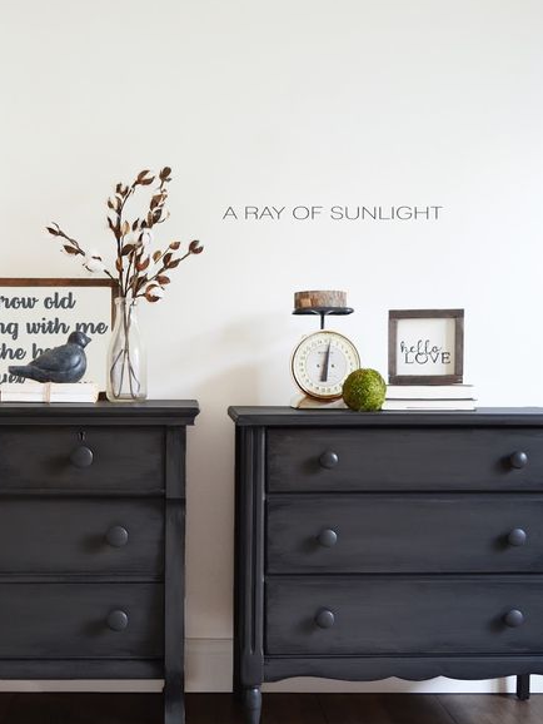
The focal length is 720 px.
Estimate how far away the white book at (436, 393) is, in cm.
189.9
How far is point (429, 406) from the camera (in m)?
1.889
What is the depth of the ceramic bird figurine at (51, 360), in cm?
196.2
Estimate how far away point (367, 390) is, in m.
1.890
